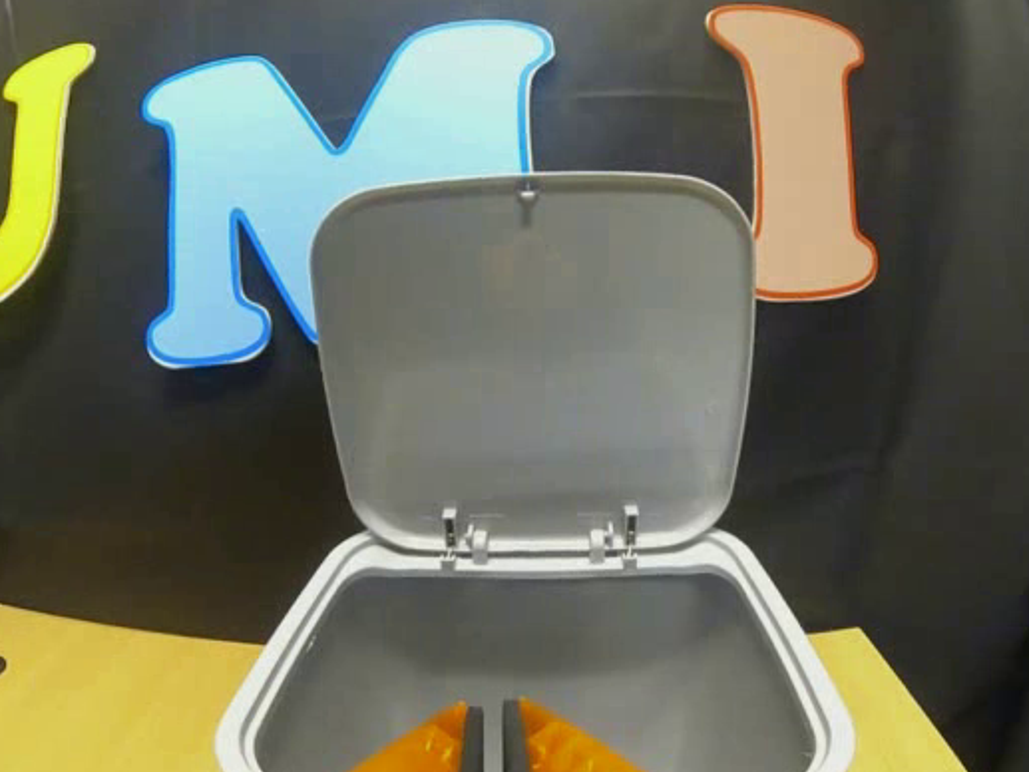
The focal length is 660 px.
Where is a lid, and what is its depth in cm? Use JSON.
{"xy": [530, 297], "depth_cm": 24.2}
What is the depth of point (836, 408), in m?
0.520
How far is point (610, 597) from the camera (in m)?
0.310
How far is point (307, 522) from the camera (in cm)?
56.4
